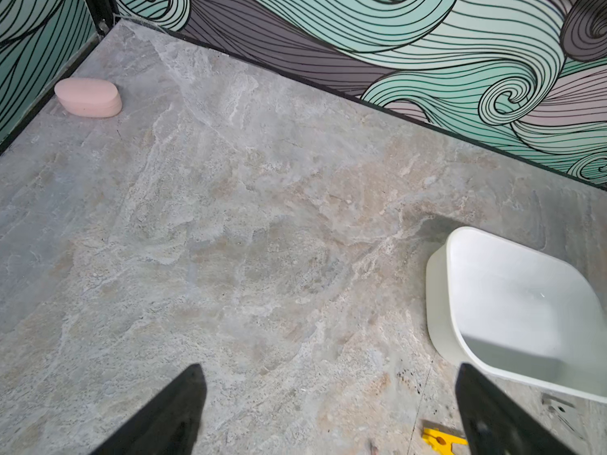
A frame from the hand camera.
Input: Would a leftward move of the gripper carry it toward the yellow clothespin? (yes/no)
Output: no
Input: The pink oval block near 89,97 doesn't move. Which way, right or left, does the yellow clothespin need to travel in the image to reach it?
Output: left
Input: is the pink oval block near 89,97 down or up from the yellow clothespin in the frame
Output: up
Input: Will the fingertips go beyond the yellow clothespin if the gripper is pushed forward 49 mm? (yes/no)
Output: no
